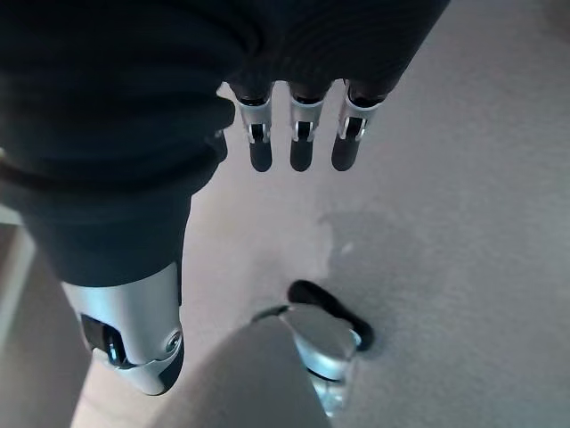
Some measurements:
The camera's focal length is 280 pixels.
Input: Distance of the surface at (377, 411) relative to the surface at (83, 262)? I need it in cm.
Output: The distance is about 64.2 centimeters.
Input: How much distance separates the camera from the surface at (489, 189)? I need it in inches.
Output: 21.5 inches, roughly.
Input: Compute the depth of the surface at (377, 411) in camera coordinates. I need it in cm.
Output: Close to 55.1 centimeters.
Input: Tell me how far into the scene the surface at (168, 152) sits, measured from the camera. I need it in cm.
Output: Close to 6.7 centimeters.
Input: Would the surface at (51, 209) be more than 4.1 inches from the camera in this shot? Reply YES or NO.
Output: NO.
